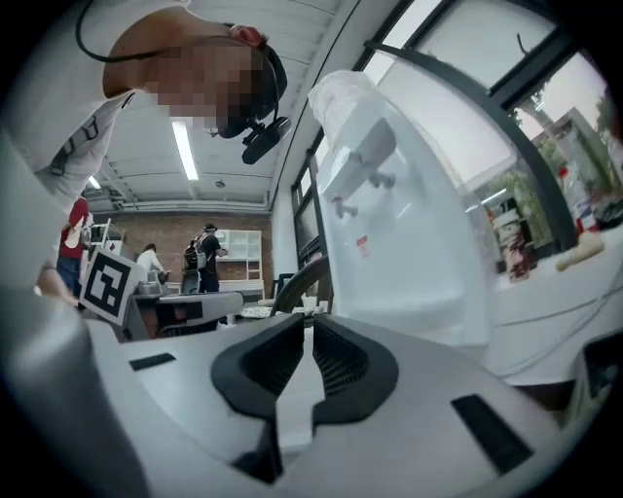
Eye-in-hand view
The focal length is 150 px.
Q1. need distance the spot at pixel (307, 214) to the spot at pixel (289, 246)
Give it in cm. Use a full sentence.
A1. A straight line from the spot at pixel (307, 214) to the spot at pixel (289, 246) would be 62.7 centimeters long.

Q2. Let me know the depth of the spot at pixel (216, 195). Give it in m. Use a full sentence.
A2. Looking through the camera, the spot at pixel (216, 195) is about 3.105 meters away.

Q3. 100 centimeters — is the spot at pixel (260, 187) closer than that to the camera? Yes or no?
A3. no

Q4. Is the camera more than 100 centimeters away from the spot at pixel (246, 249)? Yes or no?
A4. yes

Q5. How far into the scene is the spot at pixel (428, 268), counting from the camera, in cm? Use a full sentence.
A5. Measured from the camera, the spot at pixel (428, 268) is 17.0 centimeters away.

